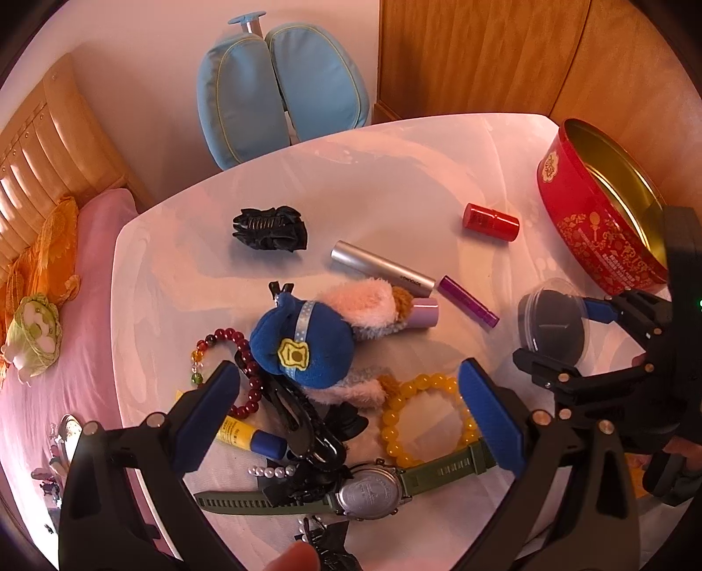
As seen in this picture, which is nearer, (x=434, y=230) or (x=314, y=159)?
(x=434, y=230)

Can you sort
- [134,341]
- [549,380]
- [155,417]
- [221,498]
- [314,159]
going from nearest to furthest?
[155,417], [549,380], [221,498], [134,341], [314,159]

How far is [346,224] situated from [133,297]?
238mm

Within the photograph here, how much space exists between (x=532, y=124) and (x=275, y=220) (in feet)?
1.585

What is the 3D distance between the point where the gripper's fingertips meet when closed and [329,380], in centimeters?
3.4

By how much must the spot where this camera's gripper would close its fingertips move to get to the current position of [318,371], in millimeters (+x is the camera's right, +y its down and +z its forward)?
(-17, 14, 20)

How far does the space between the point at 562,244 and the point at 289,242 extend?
292 mm

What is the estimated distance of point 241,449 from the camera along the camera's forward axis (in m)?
0.165

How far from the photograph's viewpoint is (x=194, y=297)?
21.7 centimetres

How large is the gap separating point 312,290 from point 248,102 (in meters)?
0.558

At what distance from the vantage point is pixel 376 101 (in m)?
0.990

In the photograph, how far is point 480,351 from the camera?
0.191 m

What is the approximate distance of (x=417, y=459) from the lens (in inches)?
6.31

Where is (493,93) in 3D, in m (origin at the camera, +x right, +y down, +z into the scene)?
(0.362, -0.484, 0.464)

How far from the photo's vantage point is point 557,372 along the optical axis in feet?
0.394

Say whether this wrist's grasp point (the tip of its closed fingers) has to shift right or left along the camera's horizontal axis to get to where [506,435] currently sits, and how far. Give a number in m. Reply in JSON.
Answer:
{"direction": "right", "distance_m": 0.050}

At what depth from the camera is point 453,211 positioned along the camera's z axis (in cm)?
24.7

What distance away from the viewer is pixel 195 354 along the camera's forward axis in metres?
0.189

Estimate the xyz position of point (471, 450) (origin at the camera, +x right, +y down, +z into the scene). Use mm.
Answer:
(84, 110, 145)

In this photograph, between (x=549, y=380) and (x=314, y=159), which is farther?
(x=314, y=159)

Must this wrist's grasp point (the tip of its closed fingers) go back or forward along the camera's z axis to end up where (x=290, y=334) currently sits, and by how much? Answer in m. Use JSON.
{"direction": "forward", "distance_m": 0.019}

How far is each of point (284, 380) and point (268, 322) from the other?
60 millimetres

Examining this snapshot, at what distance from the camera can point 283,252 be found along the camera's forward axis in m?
0.232

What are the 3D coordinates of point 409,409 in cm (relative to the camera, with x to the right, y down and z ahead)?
(4.4, 8.7, 17.6)

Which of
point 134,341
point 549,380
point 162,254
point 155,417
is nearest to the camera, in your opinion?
point 155,417

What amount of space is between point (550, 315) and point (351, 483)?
18.4cm

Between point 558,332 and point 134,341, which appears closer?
point 558,332
